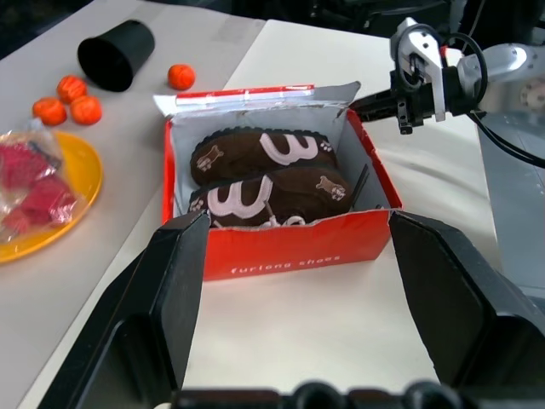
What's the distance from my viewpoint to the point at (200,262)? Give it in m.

About 0.089 m

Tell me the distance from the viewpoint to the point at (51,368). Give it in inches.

About 10.6 in

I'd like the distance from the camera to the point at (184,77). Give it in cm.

About 50.4 cm

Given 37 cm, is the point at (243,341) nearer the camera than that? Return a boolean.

True

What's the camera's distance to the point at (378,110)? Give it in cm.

About 37.4 cm

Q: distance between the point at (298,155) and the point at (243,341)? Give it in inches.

About 7.4 in

